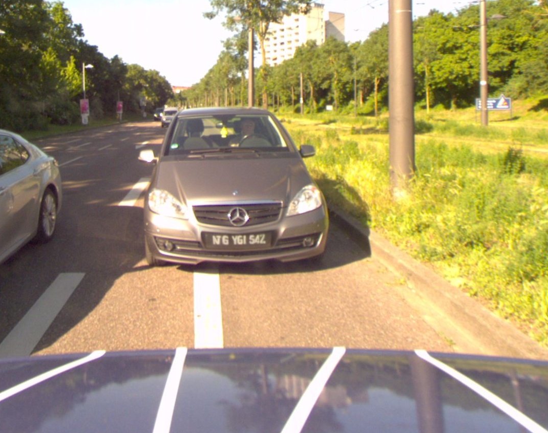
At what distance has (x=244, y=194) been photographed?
173 inches

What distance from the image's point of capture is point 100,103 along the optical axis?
62.6 m

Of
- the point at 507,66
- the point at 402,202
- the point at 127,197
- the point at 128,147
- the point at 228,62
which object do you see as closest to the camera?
the point at 402,202

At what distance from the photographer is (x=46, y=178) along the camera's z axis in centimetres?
541

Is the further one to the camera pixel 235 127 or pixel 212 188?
pixel 235 127

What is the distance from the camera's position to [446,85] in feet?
178

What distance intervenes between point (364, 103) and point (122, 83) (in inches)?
1500

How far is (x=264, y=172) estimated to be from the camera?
4.82 metres

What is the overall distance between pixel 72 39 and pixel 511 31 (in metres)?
47.2

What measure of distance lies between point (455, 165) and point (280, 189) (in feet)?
25.3

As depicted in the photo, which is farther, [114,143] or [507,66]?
[507,66]

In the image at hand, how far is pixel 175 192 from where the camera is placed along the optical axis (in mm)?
4470

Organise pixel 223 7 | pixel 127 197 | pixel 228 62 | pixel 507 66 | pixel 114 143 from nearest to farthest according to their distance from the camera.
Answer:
1. pixel 127 197
2. pixel 223 7
3. pixel 114 143
4. pixel 228 62
5. pixel 507 66

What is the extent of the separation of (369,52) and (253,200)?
36848mm

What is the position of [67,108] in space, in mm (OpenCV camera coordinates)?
(-20925, -10424, 43191)

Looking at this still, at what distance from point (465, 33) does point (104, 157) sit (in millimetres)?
45808

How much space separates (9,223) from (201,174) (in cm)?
194

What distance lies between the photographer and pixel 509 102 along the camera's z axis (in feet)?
137

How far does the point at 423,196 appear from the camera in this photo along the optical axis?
255 inches

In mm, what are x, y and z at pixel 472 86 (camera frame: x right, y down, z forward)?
(22008, -15190, 56852)

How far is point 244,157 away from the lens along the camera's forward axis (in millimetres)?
5187

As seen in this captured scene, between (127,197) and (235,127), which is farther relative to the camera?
(127,197)

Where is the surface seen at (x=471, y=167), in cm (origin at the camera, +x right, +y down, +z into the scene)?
(407, -114, 1102)
